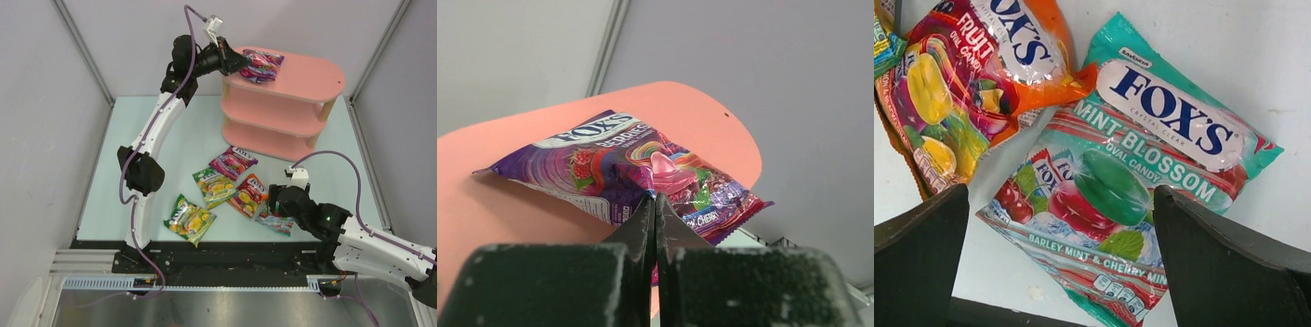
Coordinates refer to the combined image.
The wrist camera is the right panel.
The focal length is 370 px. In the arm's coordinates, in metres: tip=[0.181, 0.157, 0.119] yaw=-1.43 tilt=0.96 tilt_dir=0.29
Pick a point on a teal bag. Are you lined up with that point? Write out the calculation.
Teal bag: pixel (1160, 146)
Going straight down, the gripper lands at: (1084, 186)
Offset right in the picture ≈ 0.045 m
Offset up in the picture ≈ 0.024 m
Picture right, in the arm's axes = (cos(yaw), sin(yaw)) = (cos(-1.43), sin(-1.43)) = (0.140, -0.990)
Picture up, in the arm's axes = (-sin(yaw), cos(yaw)) = (0.990, 0.140)
Move = offset right × picture right + offset up × picture up = 0.045 × (0.140, -0.990) + 0.024 × (0.990, 0.140) = (0.030, -0.041) m
Target = tip + move = (0.181, 0.157) + (0.030, -0.041) = (0.211, 0.116) m
Distance to move = √(0.030² + (-0.041)²) = 0.051 m
Lined up (within 0.02 m)? 0.051 ≥ 0.02, so no
